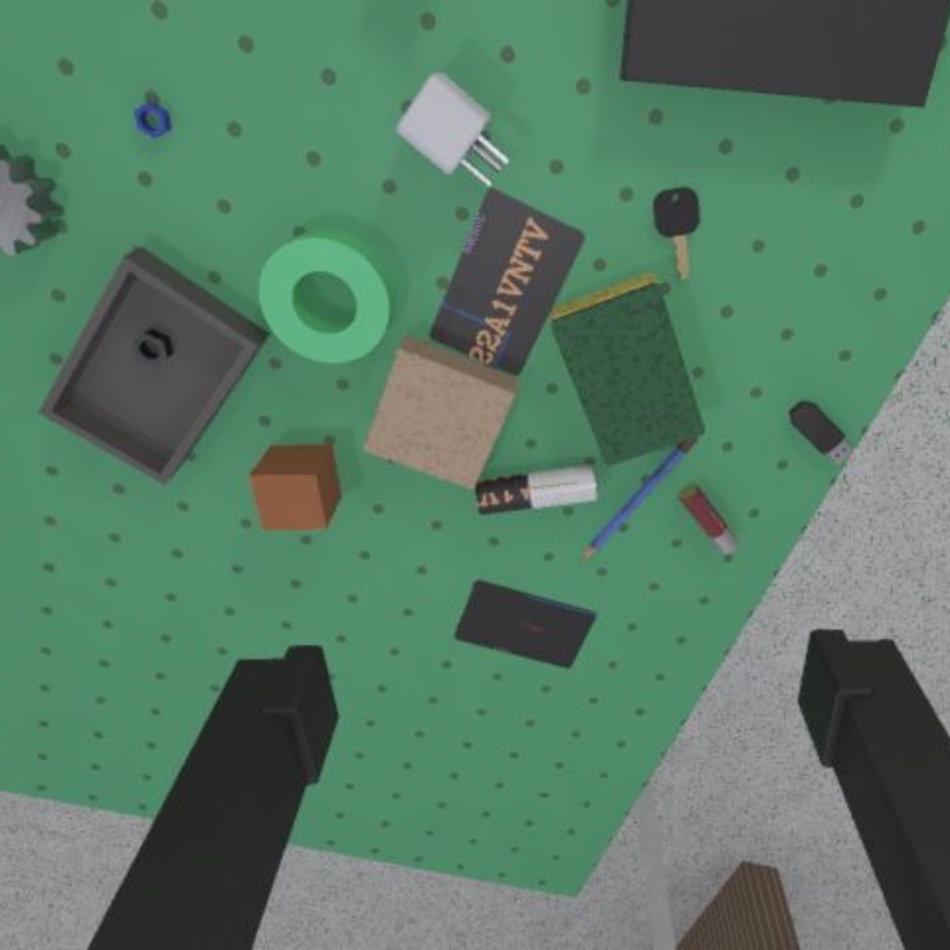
| the battery seen at (535, 489) camera range | 16.9 inches |
| the plug seen at (448, 127) camera depth | 12.7 inches |
| jaw tip to the surface at (377, 16) distance | 12.7 inches |
| TCP correction for the key | Right by 2.4 inches / up by 0.9 inches |
| the plug seen at (448, 127) vertical offset from gripper line, gripper frame | Up by 2.6 inches |
